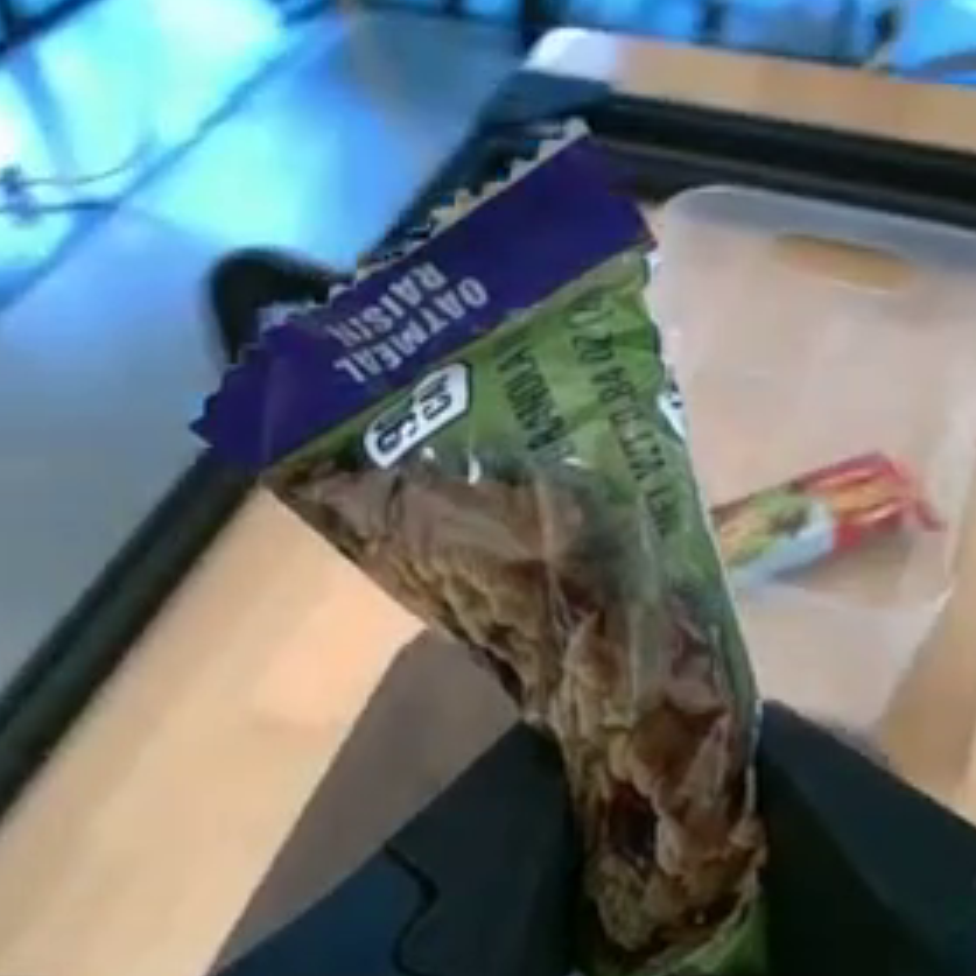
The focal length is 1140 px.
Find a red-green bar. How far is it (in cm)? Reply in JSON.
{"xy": [813, 522], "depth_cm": 41.5}
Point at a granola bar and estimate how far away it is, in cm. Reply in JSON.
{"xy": [533, 442], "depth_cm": 9.2}
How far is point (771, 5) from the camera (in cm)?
239.2
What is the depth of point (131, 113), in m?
2.373
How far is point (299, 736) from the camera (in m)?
0.388
